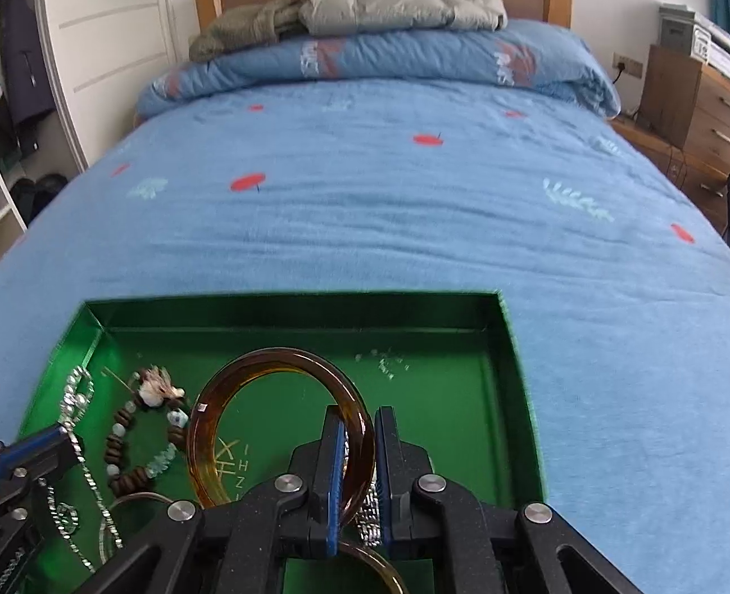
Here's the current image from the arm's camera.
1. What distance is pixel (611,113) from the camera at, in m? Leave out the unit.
0.784
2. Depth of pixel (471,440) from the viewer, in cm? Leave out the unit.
15.9
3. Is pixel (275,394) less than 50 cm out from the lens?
Yes.
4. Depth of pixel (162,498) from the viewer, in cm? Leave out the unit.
13.4
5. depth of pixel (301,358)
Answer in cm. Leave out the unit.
12.5
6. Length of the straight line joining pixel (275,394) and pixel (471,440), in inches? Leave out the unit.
4.3
